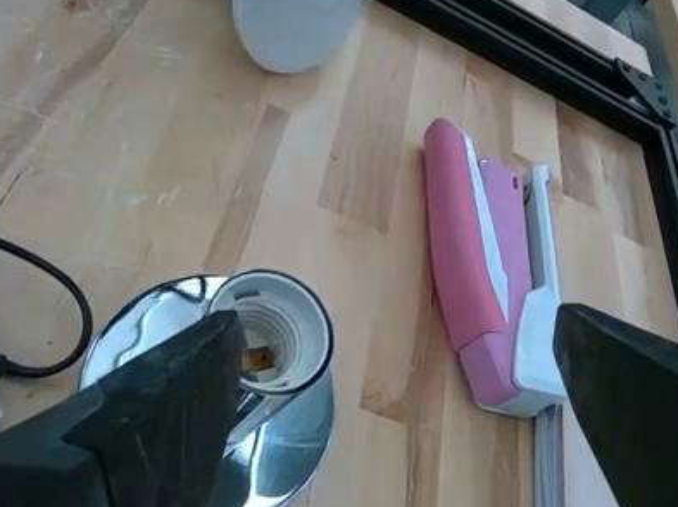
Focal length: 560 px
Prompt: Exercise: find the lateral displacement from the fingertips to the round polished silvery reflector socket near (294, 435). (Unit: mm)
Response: 29 mm left

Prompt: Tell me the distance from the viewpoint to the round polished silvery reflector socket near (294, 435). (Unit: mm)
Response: around 218 mm

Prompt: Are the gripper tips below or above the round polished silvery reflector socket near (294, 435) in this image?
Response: above

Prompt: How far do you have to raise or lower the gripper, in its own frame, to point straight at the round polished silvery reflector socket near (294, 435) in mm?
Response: 91 mm down

